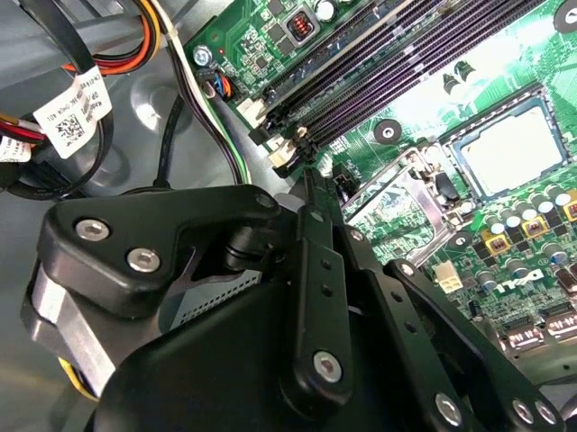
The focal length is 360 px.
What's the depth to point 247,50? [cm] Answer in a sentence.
The camera sees point 247,50 at a depth of 14.5 centimeters.

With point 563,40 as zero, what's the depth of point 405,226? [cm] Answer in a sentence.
The difference in camera distance, point 405,226 minus point 563,40, is 5.4 centimeters.

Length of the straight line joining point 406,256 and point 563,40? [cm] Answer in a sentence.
In the real scene, point 406,256 and point 563,40 are separated by 11.7 centimeters, point to point.

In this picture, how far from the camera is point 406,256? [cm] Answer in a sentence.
By my estimate, point 406,256 is 19.8 centimeters from the camera.

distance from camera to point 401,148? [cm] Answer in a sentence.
From where the picture was taken, point 401,148 is about 16.3 centimeters away.

